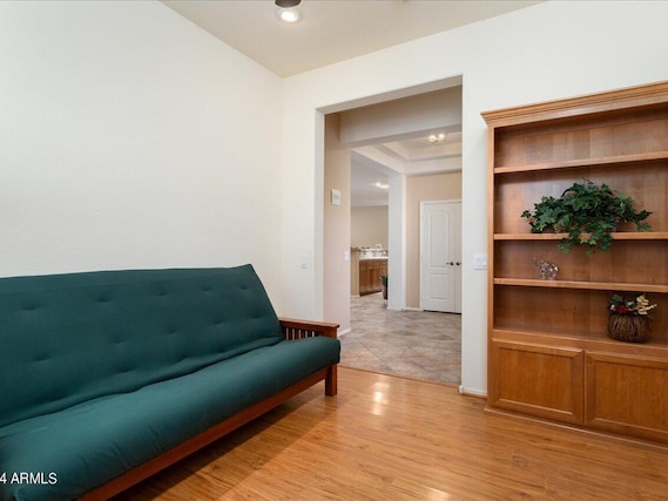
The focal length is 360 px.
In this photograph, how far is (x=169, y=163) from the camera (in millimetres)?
2707

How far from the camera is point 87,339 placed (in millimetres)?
1876

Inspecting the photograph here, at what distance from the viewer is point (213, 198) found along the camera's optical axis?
304 centimetres

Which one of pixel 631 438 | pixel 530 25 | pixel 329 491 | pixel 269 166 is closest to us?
pixel 329 491

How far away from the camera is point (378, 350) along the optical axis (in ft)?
13.4

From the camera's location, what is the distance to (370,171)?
7.20 m

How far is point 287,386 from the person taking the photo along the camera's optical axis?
223 centimetres

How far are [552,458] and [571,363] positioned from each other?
0.59m

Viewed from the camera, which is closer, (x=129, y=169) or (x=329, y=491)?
(x=329, y=491)

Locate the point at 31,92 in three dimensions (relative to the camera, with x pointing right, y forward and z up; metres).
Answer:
(-1.65, 2.02, 0.87)

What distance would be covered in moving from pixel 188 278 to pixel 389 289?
4.98 metres

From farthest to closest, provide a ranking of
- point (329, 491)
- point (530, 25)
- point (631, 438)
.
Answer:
point (530, 25) → point (631, 438) → point (329, 491)

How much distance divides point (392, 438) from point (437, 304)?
15.4 feet

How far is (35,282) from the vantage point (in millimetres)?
1862

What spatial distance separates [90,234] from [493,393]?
2.86 m

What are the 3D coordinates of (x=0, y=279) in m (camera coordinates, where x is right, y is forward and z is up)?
(-1.59, 1.77, -0.14)

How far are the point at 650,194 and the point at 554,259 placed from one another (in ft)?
2.25

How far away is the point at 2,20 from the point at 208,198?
148 centimetres

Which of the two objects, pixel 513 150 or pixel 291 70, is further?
pixel 291 70

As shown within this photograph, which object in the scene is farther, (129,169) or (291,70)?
(291,70)

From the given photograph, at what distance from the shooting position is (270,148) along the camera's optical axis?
3.64m

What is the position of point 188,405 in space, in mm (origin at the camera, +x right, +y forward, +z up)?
(-663, 1657, -709)

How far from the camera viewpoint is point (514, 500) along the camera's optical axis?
161cm
